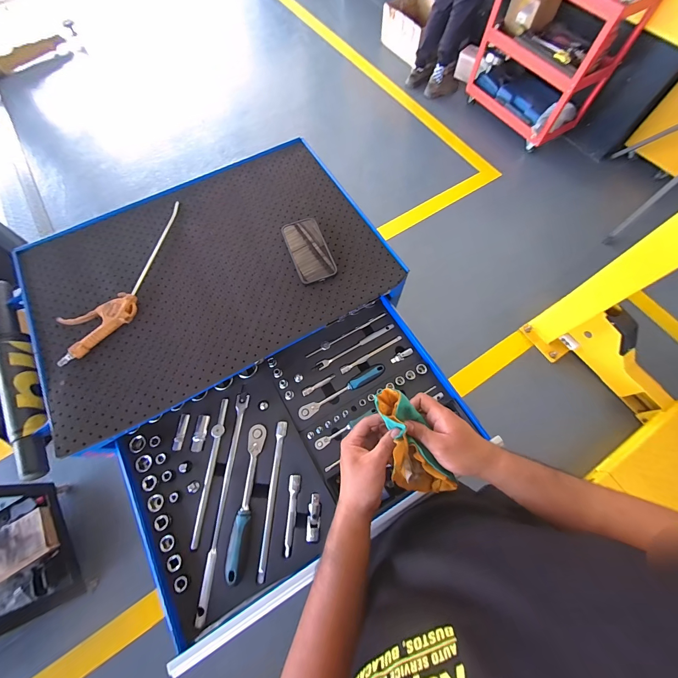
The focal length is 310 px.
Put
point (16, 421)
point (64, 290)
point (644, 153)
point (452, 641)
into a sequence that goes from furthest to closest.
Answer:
1. point (644, 153)
2. point (64, 290)
3. point (16, 421)
4. point (452, 641)

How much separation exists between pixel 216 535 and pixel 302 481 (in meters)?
0.166

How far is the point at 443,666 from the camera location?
0.219m

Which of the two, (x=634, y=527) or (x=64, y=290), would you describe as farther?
(x=64, y=290)

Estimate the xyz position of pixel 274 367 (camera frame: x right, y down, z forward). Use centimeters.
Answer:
(-13.0, 5.9, 62.8)

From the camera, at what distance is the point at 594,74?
1741mm

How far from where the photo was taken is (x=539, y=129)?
1934 millimetres

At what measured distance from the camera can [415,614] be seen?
11.44 inches

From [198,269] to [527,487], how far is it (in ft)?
2.168

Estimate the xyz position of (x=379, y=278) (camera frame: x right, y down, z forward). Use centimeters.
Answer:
(8.0, -11.9, 61.3)

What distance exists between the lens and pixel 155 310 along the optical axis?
59.4cm

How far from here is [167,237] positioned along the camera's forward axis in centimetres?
66.7

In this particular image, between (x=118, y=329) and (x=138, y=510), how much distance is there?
31.9 centimetres

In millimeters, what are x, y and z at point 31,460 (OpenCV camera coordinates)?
(-524, 208, 527)

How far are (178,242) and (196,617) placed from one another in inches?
26.61

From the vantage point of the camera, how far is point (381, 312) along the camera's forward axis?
2.280 ft

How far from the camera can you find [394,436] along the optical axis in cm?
42.0

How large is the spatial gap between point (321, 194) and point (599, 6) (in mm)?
2043

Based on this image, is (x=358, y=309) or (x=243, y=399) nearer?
(x=243, y=399)

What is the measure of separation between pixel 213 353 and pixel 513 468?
1.632 ft

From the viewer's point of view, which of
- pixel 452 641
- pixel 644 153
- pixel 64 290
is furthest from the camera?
pixel 644 153

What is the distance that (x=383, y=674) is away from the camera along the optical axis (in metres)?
0.236

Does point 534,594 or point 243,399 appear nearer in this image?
point 534,594
